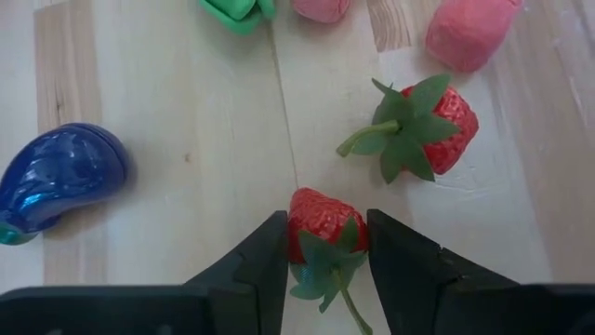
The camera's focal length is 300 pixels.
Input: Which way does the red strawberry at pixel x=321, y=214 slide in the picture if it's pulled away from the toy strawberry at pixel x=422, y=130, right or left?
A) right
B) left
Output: B
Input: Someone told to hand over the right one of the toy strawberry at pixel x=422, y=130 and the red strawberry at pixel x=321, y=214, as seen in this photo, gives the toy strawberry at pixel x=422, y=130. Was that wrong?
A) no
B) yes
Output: A
